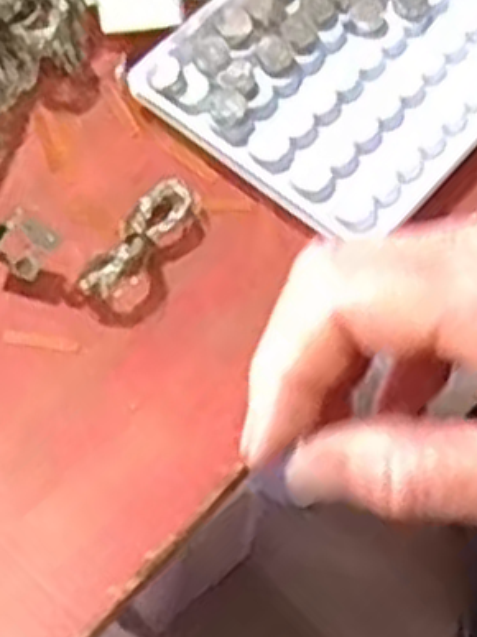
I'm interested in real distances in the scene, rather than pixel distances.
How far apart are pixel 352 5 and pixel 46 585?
20.5 cm

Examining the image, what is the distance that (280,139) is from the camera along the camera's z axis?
342mm

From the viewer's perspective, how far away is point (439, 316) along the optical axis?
23.2 centimetres

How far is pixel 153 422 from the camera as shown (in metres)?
0.30

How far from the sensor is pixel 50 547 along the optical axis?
0.949 feet

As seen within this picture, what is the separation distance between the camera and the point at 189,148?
0.34 m

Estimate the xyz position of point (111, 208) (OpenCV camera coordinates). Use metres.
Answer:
(-0.038, -0.032, 0.337)

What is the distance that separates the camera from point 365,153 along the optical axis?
34.2 centimetres

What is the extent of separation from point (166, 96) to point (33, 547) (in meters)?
0.14

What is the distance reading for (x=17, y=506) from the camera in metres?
0.29

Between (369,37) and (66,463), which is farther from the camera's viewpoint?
(369,37)

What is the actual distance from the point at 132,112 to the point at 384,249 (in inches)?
5.16

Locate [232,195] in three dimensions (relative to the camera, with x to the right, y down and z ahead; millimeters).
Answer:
(-2, -37, 341)

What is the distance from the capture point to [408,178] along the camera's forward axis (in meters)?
0.34

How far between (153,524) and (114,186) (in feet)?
0.35

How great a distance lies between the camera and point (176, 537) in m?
0.29

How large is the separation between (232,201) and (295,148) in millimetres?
25

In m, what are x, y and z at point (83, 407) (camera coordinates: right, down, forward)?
(-0.043, 0.025, 0.308)

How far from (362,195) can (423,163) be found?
23mm
